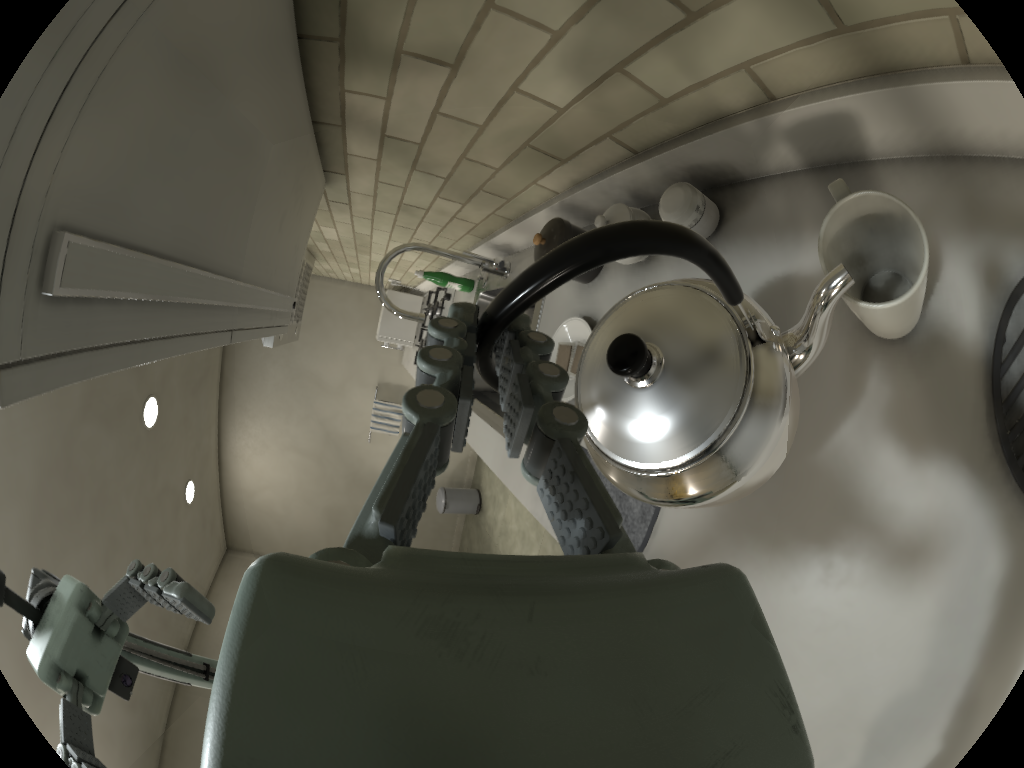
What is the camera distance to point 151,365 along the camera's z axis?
3.979 ft

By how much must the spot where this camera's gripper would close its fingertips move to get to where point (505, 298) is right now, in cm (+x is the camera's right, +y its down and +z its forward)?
(0.8, -1.6, -2.0)

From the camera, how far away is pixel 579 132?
0.367m

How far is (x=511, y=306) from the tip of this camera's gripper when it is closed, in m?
0.027

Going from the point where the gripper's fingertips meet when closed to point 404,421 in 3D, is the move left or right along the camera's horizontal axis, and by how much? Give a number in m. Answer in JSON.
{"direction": "left", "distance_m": 0.018}

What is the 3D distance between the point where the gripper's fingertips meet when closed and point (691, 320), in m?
0.104

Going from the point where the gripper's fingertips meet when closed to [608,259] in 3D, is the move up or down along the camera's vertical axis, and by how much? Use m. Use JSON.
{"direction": "up", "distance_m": 0.024}

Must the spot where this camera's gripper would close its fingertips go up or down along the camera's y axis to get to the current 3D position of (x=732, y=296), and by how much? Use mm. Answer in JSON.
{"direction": "up", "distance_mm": 19}

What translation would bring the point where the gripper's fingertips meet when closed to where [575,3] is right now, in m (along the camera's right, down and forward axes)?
(0.062, -0.293, 0.015)

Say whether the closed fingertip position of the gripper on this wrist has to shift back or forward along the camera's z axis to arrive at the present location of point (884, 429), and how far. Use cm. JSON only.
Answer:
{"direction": "forward", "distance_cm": 2.4}

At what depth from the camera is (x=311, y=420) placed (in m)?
2.699

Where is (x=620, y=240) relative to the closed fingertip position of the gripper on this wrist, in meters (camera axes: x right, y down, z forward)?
(0.045, -0.030, -0.046)

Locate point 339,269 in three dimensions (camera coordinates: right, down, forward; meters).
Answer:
(-1.125, -0.747, 2.035)

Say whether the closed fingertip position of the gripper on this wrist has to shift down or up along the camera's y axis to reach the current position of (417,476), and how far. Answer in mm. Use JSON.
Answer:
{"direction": "down", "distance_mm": 35}

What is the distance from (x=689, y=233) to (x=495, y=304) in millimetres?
77

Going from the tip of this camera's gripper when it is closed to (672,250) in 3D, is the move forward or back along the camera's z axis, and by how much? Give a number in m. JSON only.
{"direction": "back", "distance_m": 0.047}

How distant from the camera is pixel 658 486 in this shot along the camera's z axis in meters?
0.175

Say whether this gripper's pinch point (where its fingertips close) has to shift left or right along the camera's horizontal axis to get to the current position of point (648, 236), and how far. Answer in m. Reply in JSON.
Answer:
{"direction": "right", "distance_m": 0.054}
